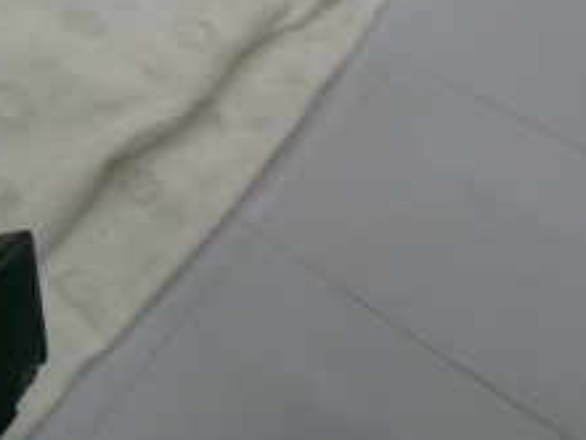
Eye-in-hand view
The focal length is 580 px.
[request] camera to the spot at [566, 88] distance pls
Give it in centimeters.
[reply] ~21.9 centimeters.
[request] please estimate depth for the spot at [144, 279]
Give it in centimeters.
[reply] ~18.7 centimeters.
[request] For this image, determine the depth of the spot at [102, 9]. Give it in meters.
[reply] ~0.215 meters.
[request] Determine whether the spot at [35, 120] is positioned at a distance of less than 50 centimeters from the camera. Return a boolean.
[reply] True
